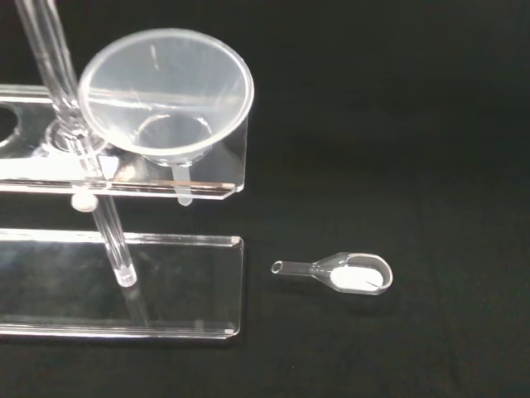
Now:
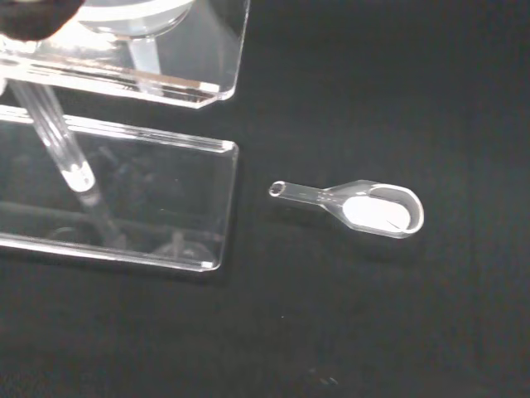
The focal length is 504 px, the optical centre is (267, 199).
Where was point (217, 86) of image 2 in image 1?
[233, 184]
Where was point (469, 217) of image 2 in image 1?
[430, 273]
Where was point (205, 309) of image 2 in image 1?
[231, 368]
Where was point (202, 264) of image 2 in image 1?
[225, 331]
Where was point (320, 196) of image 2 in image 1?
[310, 268]
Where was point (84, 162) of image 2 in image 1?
[130, 263]
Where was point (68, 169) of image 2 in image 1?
[119, 268]
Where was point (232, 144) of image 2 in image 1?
[239, 238]
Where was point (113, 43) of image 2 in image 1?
[168, 168]
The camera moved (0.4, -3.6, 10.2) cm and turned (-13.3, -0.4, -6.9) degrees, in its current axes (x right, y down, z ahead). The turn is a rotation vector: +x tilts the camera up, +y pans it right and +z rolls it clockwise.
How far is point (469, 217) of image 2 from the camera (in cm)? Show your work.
In image 1: (430, 273)
Lens distortion: small
Without the rotation = (430, 273) rotated by (13.3, 0.4, 6.9) degrees = (429, 175)
Shift in y = 175 - 217 = -42 px
Pixels from centre = 175 - 199 = -24 px
Depth = (focal length × move down - pixels from centre × move ahead) / shift = (504 × (-3.6) - (-24) × 10.2) / (-42) = (-1814.4 - (-244.8)) / (-42) = -1569.6 / (-42) = 37.4 cm
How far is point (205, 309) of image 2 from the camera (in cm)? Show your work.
In image 1: (231, 368)
Lens distortion: small
Without the rotation = (231, 368) rotated by (13.3, 0.4, 6.9) degrees = (224, 240)
Shift in y = 240 - 309 = -69 px
Pixels from centre = 240 - 199 = 41 px
Depth = (focal length × move down - pixels from centre × move ahead) / shift = (504 × (-3.6) - 41 × 10.2) / (-69) = (-1814.4 - 418.2) / (-69) = -2232.6 / (-69) = 32.4 cm
